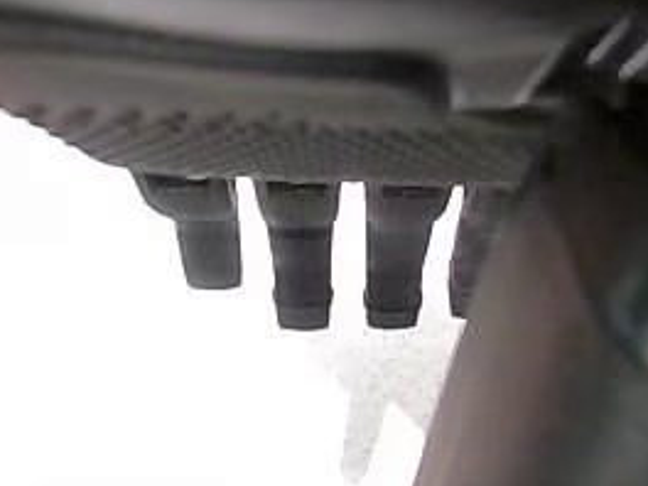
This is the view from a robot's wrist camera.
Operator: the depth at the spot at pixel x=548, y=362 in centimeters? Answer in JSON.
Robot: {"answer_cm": 6.4}
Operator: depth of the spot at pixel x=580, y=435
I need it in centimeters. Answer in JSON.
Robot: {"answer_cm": 6.1}
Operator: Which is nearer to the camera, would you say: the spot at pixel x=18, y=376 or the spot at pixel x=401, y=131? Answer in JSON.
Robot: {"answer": "spot at pixel x=401, y=131"}
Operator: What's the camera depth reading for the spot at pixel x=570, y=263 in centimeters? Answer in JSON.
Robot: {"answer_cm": 6.3}
